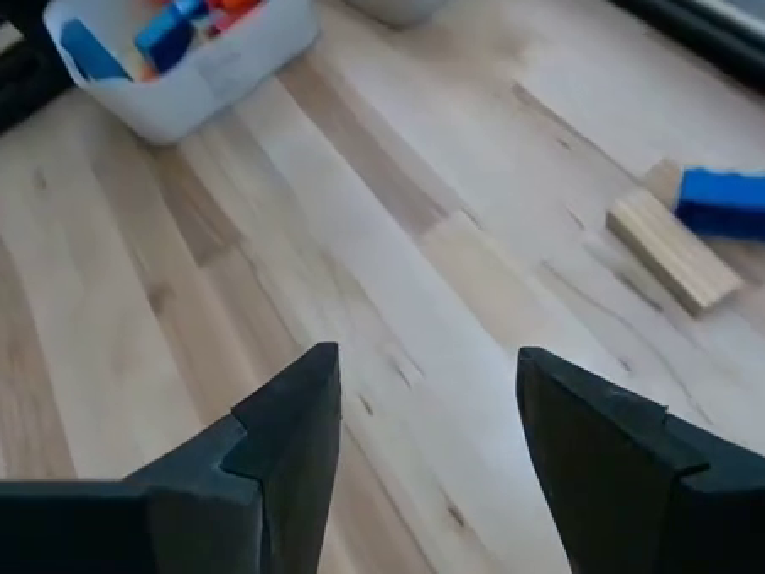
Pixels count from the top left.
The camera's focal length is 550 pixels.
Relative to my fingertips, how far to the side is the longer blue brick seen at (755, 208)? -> 18.1 cm right
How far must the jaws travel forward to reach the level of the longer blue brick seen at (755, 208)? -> 17.4 cm
